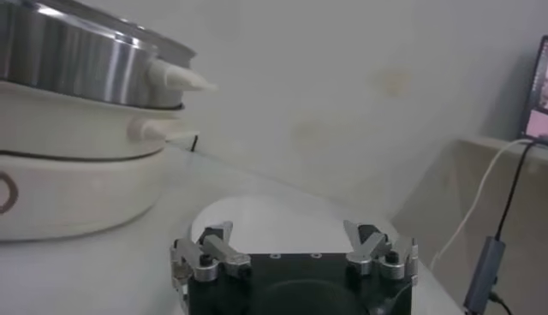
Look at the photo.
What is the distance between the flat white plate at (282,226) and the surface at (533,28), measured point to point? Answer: 29.7 in
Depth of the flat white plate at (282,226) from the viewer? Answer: 18.0 in
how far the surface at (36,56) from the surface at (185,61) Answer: 6.1 in
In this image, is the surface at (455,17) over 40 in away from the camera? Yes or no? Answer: no
